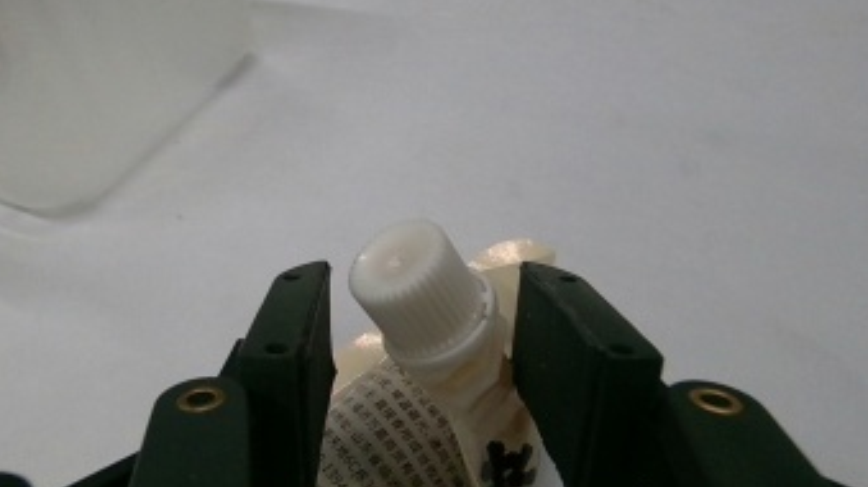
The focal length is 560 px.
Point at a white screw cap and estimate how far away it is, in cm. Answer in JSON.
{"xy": [426, 301], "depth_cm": 8.6}
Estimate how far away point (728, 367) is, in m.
0.14
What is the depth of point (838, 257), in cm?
15.2
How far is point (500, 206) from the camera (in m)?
0.18
